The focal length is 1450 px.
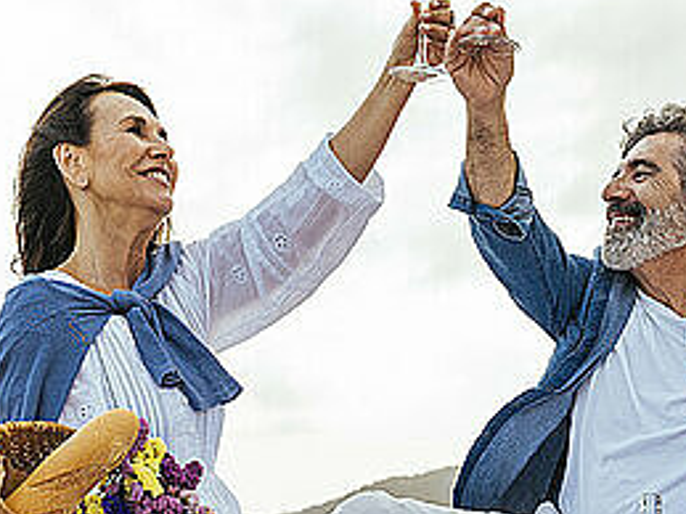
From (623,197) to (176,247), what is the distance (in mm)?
1154

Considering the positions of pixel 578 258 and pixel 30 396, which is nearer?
pixel 30 396

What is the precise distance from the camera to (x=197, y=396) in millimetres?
3335

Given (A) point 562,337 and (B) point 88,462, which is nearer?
(B) point 88,462

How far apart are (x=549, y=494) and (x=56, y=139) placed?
5.07ft

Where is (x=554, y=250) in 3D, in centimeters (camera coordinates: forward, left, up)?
(378, -55, 2)

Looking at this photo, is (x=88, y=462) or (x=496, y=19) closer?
(x=88, y=462)

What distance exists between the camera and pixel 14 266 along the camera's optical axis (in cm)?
377

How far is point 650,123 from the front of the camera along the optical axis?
3.97 m

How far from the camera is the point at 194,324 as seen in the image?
3.59 metres

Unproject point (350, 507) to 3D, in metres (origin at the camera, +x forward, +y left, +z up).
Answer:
(3.60, -0.02, -0.62)

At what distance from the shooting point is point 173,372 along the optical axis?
3301 millimetres

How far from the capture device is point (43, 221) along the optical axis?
3.75m

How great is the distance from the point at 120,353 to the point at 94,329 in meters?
0.08

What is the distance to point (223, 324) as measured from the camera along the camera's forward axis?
371 centimetres

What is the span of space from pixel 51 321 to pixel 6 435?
0.43 meters

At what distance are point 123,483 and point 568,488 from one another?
130 centimetres

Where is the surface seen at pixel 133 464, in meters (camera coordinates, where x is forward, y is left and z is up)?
(2.87, 0.41, -0.41)

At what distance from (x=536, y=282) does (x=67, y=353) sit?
4.06 feet

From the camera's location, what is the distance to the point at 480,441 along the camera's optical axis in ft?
12.4

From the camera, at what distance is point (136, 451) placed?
2.92 metres
